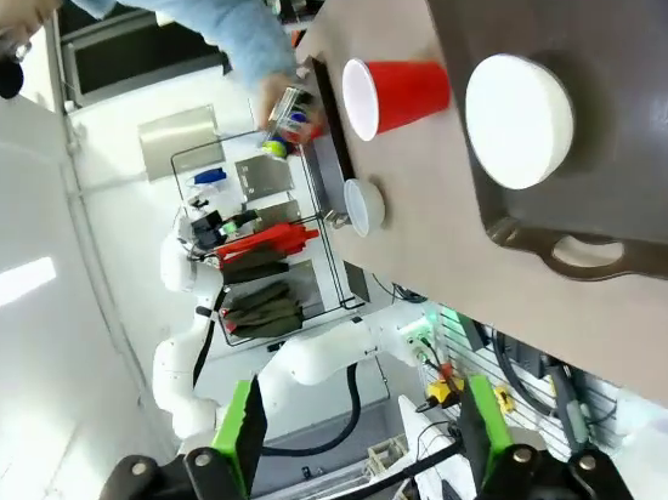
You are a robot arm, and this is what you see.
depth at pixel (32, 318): 2.60 metres
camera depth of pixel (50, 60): 3.53 metres
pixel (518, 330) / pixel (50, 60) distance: 4.79 metres
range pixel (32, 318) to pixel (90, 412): 0.90 metres
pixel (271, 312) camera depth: 4.89 metres
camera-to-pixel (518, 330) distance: 0.50 metres
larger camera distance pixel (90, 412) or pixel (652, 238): Pixel (90, 412)
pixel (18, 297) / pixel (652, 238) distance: 3.32 metres
